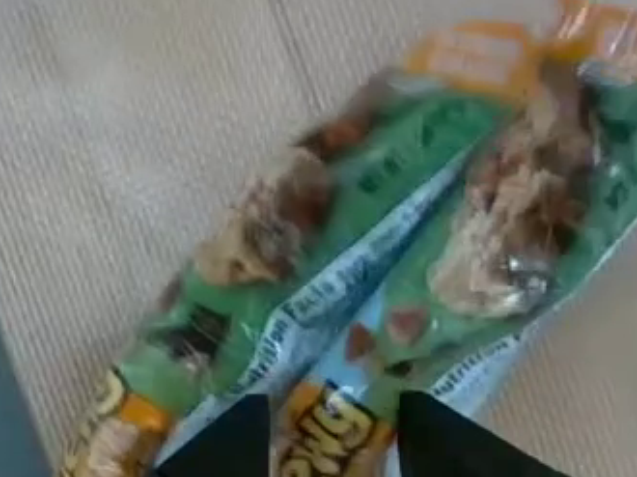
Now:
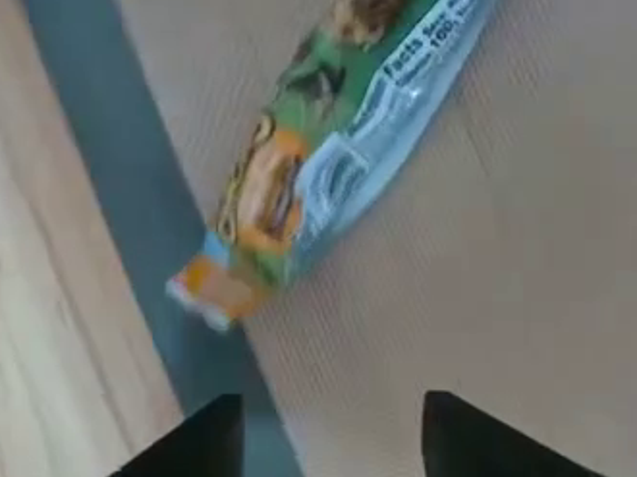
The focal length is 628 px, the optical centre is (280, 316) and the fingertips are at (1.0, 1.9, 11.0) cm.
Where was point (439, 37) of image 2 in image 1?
[356, 280]
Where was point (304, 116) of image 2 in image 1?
[169, 377]
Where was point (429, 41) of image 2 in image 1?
[344, 284]
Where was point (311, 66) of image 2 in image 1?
[181, 314]
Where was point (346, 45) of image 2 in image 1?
[234, 281]
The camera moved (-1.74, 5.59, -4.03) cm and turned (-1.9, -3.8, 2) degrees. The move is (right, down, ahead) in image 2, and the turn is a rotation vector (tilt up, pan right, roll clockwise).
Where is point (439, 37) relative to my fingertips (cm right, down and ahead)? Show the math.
Match in image 1: (356, 280)
Lens distortion: small
With the camera's turn undone = (356, 280) rotated by (1.9, 3.8, -2) degrees = (397, 255)
Disparity in y = 255 - 37 = 218 px
Pixels from centre = 255 - 316 = -61 px
Depth = (focal length · move down - pixels from centre · move ahead) / disparity = (628 · 5.59 - (-61) · (-4.03)) / 218 = (3510.52 - 245.83) / 218 = 3264.69 / 218 = 15.0 cm
Right of the camera = (x - centre x) · depth / focal length = (439 - 280) · 15.0 / 628 = 3.8 cm
Down from the camera = (y - centre y) · depth / focal length = (37 - 316) · 15.0 / 628 = -6.7 cm
Offset = (right, down, depth) - fingertips = (3.8, -6.7, 15.0) - (1.0, 1.9, 11.0) = (2.8, -8.6, 4.0) cm
Between the fingers? no
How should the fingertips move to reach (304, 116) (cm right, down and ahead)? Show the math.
Match in image 1: (169, 377)
Lens distortion: small
With the camera's turn undone = (169, 377) rotated by (1.9, 3.8, -2) degrees = (214, 359)
Disparity in y = 359 - 116 = 243 px
Pixels from centre = 359 - 316 = 43 px
Depth = (focal length · move down - pixels from centre · move ahead) / disparity = (628 · 5.59 - 43 · (-4.03)) / 243 = (3510.52 - (-173.29)) / 243 = 3683.81 / 243 = 15.2 cm
Right of the camera = (x - centre x) · depth / focal length = (304 - 280) · 15.2 / 628 = 0.6 cm
Down from the camera = (y - centre y) · depth / focal length = (116 - 316) · 15.2 / 628 = -4.8 cm
Offset = (right, down, depth) - fingertips = (0.6, -4.8, 15.2) - (1.0, 1.9, 11.0) = (-0.4, -6.7, 4.2) cm
Between the fingers? no
